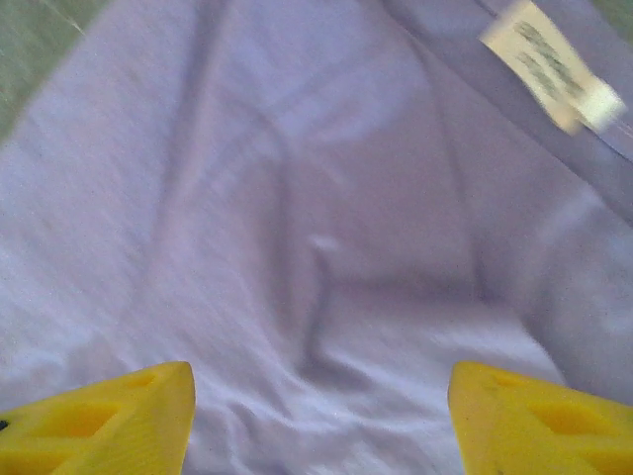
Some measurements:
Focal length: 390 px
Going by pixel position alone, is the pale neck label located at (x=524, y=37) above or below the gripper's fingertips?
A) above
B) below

A

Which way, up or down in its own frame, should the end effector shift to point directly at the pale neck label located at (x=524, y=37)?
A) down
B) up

B

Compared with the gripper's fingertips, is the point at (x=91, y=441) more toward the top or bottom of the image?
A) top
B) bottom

B

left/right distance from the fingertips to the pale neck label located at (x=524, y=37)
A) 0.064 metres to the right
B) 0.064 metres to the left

A

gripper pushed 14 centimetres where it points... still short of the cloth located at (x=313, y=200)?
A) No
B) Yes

A

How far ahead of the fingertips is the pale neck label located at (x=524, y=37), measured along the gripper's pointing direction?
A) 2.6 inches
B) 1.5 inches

A

